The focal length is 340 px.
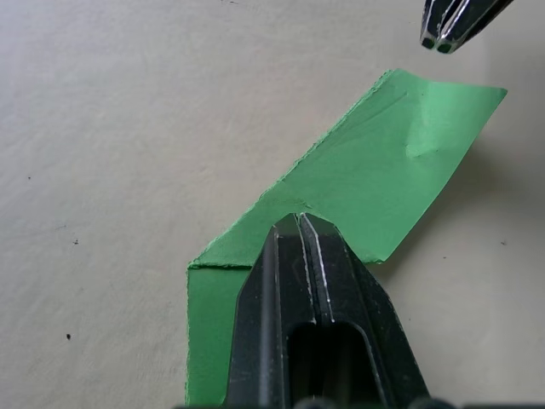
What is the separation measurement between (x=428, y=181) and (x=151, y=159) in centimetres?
9.6

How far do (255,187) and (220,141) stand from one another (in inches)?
0.85

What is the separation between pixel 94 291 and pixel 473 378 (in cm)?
11.2

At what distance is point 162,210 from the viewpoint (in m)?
0.107

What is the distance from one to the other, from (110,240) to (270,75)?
0.290ft

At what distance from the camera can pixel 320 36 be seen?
0.500ft

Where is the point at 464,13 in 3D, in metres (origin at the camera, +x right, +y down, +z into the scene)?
(0.054, -0.053, 0.093)

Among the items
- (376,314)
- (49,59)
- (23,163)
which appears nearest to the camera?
(376,314)

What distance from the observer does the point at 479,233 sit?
11.7cm

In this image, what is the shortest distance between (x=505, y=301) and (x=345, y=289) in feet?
0.253

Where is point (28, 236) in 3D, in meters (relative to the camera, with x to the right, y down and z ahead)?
(-0.073, 0.010, 0.099)

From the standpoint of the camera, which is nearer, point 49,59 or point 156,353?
point 156,353

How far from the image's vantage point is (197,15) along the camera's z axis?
149 mm

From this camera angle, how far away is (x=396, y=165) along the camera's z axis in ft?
0.386

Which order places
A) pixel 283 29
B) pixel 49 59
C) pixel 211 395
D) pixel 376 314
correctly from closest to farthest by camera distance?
pixel 376 314
pixel 211 395
pixel 49 59
pixel 283 29

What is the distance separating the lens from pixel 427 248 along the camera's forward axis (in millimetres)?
113

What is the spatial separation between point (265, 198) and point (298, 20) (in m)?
0.097

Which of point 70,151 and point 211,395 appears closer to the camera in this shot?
point 211,395

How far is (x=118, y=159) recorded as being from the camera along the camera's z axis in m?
0.114

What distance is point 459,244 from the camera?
4.51 inches

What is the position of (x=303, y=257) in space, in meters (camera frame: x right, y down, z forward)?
(0.007, 0.011, 0.071)

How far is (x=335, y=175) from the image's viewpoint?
0.114m
